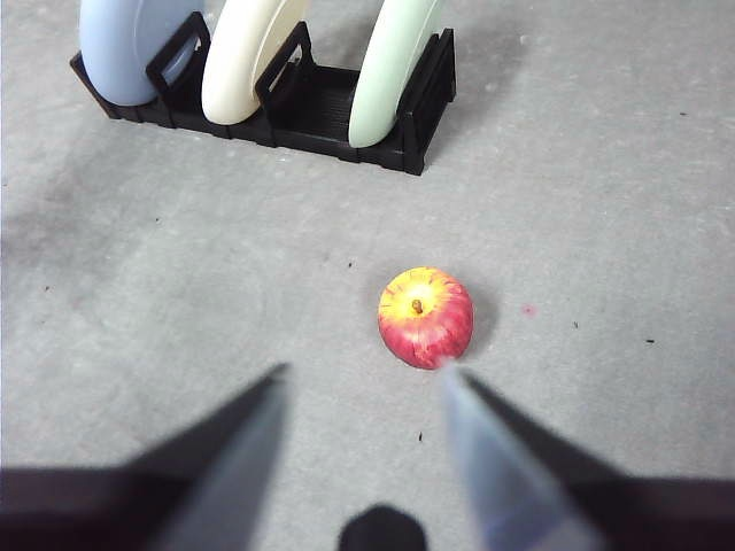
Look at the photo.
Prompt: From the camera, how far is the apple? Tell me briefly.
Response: Looks like 0.370 metres.

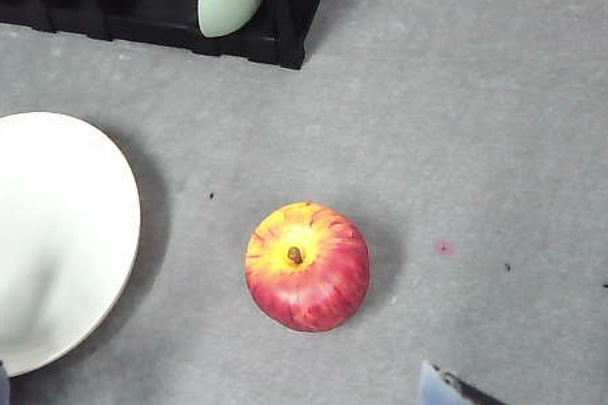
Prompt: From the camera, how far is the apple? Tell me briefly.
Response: Looks like 0.329 metres.

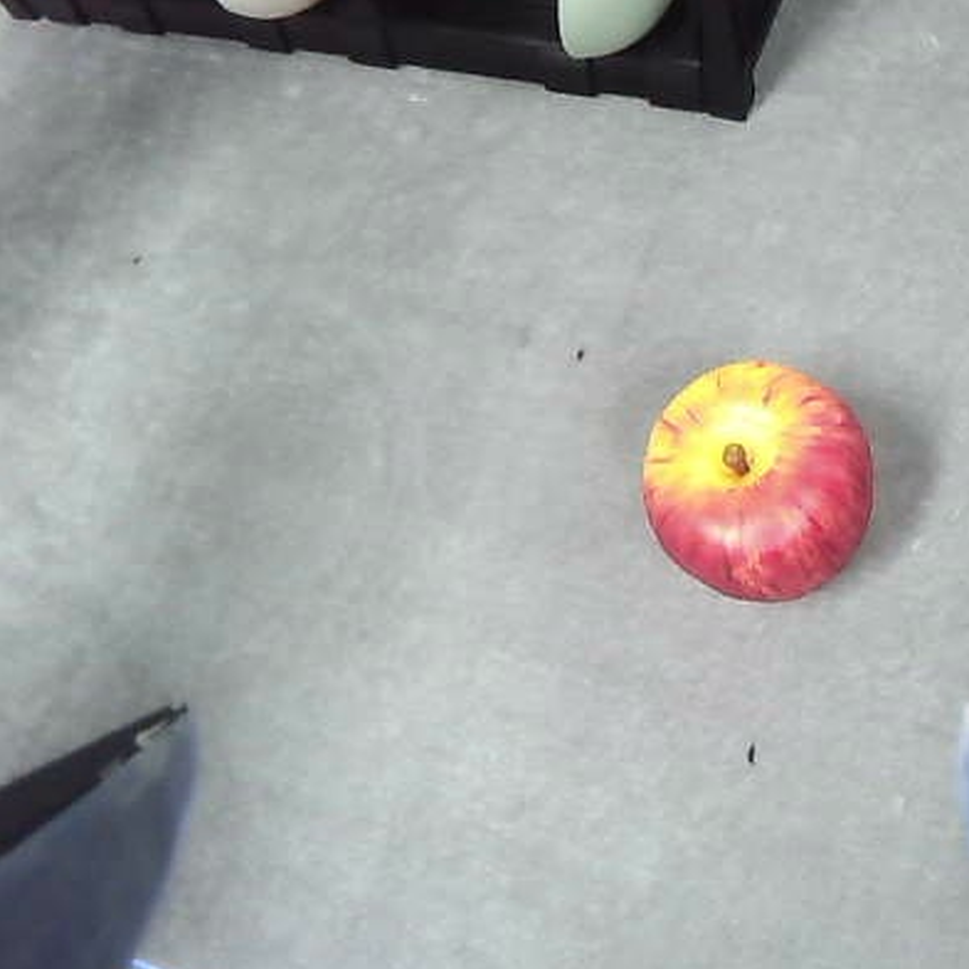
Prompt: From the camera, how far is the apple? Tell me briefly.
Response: Looks like 0.332 metres.

